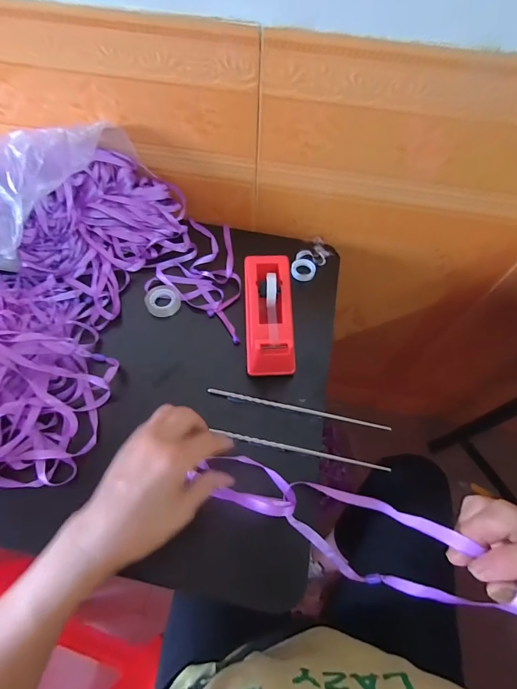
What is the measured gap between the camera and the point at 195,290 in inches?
19.59

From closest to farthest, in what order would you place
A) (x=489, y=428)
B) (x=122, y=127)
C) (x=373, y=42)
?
(x=373, y=42) < (x=122, y=127) < (x=489, y=428)

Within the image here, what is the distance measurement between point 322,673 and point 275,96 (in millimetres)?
602

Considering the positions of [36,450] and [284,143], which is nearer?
[36,450]

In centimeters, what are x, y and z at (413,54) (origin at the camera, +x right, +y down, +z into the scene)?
(17.0, -31.8, 36.7)

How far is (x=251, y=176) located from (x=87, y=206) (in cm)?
25.1

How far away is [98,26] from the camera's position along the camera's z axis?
389 millimetres

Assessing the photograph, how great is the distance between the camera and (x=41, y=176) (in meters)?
0.442

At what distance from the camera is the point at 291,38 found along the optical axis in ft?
1.222

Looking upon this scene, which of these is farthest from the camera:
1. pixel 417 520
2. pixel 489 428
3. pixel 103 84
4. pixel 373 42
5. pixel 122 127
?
pixel 489 428

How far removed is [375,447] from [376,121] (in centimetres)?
82.5

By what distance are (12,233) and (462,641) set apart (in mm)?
861

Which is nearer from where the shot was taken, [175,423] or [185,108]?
[175,423]

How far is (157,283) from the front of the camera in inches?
19.57

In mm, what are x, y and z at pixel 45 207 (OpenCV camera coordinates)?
(-300, -193, 471)

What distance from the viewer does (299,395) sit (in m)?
0.424

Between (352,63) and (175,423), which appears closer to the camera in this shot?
(175,423)

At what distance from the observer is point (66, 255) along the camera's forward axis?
19.47 inches

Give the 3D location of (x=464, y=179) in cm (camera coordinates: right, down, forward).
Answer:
(30.6, -24.6, 49.8)

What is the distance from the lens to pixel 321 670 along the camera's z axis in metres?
0.281

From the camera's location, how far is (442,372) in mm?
927

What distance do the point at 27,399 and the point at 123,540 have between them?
0.239m

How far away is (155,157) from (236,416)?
1.383ft
